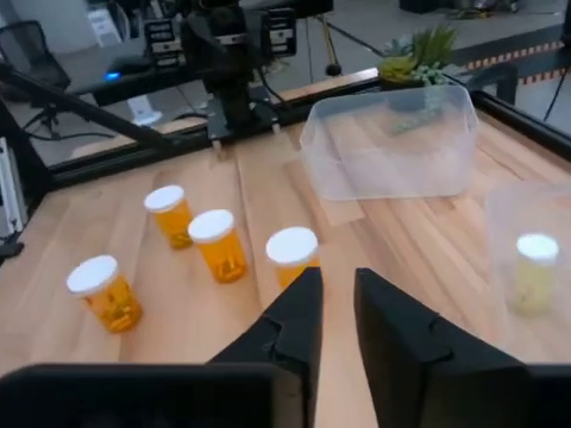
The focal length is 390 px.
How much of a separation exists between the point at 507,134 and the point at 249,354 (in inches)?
22.22

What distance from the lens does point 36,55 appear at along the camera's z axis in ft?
12.243

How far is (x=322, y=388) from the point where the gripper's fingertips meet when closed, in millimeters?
217

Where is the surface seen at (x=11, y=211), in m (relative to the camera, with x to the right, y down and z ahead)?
(-0.419, -0.005, 0.612)

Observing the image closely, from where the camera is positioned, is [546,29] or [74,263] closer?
[74,263]

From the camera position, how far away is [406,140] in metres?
0.534

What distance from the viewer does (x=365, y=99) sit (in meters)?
0.532

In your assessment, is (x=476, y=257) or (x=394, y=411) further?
(x=476, y=257)

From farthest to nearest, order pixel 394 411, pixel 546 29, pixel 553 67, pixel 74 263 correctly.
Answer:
pixel 546 29, pixel 553 67, pixel 74 263, pixel 394 411

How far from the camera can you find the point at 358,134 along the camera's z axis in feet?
1.853

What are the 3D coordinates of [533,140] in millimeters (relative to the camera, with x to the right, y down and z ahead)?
(325, -96, 485)

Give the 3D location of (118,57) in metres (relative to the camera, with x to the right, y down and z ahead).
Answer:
(-0.443, -0.416, 1.051)

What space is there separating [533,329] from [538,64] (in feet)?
10.793

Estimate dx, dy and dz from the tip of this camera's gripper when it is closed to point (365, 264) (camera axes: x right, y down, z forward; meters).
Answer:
(0.064, 0.032, 0.277)

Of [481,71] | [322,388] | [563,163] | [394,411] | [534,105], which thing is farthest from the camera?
[534,105]

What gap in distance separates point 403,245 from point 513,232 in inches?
4.33

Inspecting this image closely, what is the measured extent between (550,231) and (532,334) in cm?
13.4

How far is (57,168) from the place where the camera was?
27.97 inches

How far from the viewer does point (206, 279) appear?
1.379 feet

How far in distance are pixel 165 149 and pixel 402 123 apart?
0.404 meters

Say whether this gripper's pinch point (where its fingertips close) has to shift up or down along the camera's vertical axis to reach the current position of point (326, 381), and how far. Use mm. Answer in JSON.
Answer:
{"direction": "down", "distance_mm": 111}

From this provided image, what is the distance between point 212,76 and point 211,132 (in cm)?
9.6

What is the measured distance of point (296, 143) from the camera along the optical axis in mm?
635

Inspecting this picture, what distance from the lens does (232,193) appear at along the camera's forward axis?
555mm

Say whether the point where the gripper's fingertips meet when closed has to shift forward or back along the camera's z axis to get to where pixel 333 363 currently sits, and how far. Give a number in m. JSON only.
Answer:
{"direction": "forward", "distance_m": 0.199}

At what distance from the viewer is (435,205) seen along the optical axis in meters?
0.433
